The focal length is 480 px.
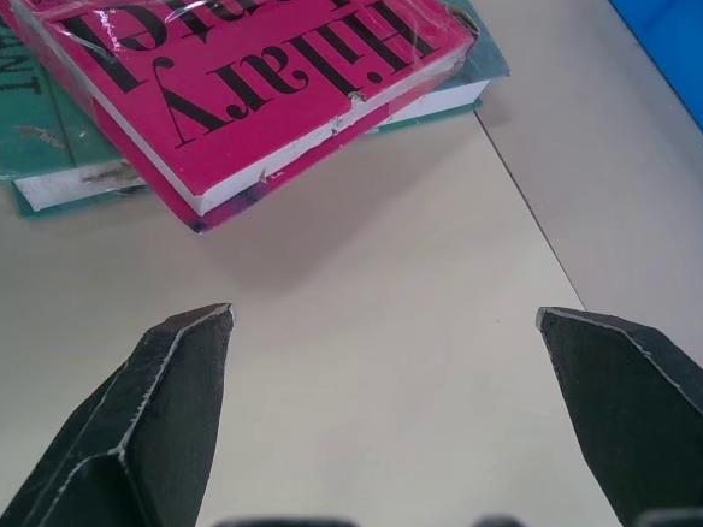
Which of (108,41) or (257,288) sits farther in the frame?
(257,288)

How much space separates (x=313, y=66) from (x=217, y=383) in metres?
0.14

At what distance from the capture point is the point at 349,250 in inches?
9.34

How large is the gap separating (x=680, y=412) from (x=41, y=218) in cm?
22.7

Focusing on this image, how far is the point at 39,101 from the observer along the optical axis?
0.610ft

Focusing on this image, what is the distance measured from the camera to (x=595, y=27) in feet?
1.16

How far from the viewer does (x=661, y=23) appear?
332 mm

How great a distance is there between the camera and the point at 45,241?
7.82 inches

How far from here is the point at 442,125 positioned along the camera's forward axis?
27.9 centimetres

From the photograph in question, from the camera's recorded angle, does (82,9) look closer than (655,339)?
No

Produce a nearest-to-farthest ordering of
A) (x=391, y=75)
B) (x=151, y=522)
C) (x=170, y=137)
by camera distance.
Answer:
(x=151, y=522) < (x=170, y=137) < (x=391, y=75)

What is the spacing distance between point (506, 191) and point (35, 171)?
23.2 cm

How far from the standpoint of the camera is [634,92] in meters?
0.34

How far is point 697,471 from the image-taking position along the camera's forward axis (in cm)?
6.0

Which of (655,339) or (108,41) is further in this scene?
(108,41)

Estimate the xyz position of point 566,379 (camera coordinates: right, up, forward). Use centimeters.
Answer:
(4.2, -2.3, 9.3)

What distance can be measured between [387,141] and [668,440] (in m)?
0.22

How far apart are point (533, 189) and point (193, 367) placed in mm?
255

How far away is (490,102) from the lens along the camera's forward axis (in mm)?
295

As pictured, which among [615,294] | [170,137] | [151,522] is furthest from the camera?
[615,294]

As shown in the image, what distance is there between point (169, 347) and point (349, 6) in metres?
0.19

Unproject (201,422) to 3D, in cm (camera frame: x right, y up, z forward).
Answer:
(-2.5, -2.7, 8.0)

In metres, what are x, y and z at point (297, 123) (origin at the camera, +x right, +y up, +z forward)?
(-0.020, 0.052, 0.175)
